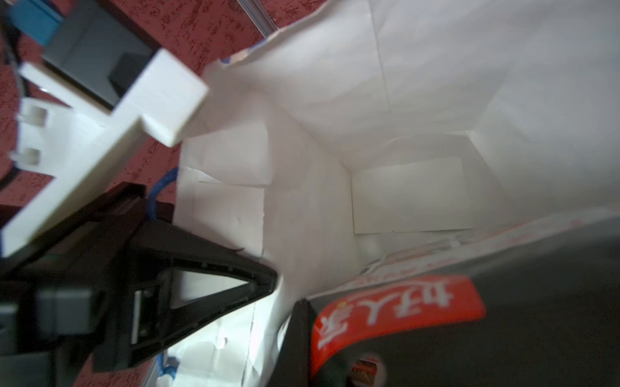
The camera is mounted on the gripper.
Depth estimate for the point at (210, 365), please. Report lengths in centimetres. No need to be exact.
Approximately 13 centimetres.

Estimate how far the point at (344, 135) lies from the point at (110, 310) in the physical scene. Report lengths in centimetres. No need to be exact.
Approximately 19 centimetres.

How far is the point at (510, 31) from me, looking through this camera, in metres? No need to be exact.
Approximately 0.10 metres.

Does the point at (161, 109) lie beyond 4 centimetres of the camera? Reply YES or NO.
YES.

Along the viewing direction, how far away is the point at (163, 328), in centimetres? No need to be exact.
Approximately 11 centimetres.

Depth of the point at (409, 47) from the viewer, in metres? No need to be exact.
Approximately 0.12 metres.

